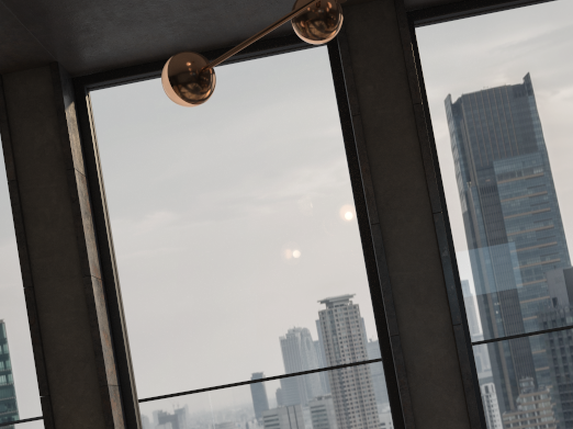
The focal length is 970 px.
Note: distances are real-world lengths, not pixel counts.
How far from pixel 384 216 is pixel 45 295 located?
1.89 metres

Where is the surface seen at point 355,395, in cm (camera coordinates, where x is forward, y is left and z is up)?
(530, -38, -100)

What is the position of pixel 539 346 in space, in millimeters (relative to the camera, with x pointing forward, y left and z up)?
(5260, -1390, -720)

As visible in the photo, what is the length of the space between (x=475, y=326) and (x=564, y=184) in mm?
925

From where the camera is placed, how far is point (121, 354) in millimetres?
5426

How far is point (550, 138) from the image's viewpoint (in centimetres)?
547

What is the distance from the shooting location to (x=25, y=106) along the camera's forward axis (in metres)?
5.50

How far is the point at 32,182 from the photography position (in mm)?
5418

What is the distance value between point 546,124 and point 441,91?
23.9 inches

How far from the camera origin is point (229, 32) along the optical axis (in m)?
5.51

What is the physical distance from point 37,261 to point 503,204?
102 inches

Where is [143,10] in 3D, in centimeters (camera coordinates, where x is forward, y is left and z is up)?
(506, 72, 101)

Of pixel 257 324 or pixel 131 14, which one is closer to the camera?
pixel 131 14

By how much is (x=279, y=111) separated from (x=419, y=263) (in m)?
1.23

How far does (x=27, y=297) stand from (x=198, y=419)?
115 centimetres

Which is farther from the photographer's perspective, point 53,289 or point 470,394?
point 53,289

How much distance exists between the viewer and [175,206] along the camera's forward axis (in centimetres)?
560

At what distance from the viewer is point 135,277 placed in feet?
18.2

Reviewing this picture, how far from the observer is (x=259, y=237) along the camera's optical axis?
217 inches

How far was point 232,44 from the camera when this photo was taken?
569 centimetres

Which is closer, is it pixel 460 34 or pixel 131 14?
pixel 131 14
